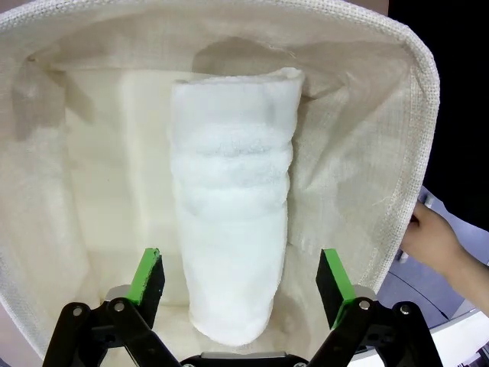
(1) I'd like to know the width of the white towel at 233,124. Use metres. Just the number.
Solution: 0.069
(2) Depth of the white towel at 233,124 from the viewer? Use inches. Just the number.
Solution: 5.3
